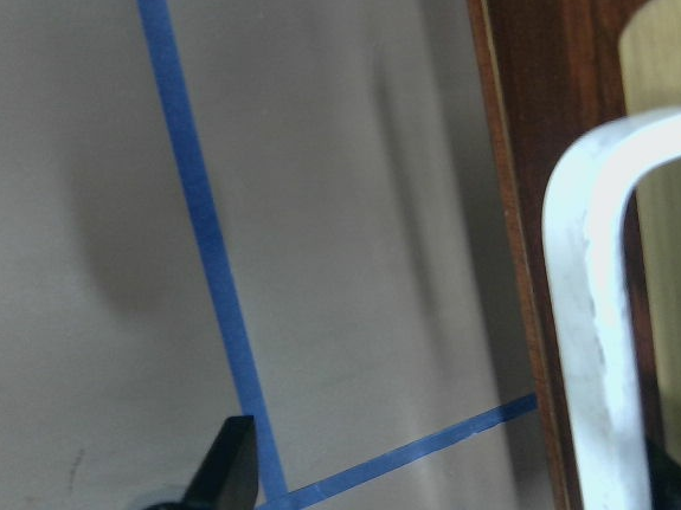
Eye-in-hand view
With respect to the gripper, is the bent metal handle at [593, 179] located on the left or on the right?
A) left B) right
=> B) right
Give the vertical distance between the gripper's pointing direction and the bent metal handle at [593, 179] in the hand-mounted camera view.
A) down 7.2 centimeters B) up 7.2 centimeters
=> B) up 7.2 centimeters
